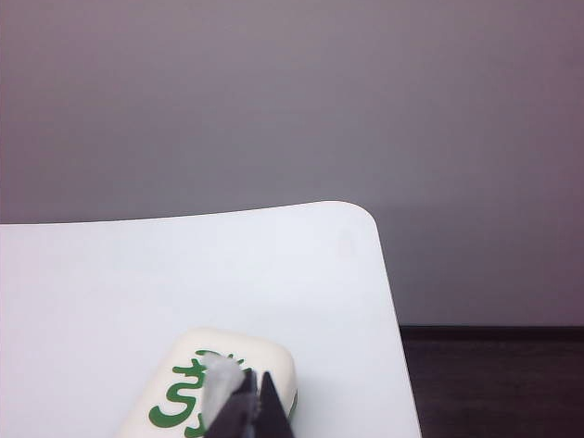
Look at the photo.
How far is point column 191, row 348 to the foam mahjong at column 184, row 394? 3.3 cm
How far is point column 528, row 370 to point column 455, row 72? 88.8 cm
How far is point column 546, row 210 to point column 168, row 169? 79.3 cm
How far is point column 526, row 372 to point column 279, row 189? 87.3 cm
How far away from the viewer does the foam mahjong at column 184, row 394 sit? 24.5 cm
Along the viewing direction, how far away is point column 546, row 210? 89.5 cm
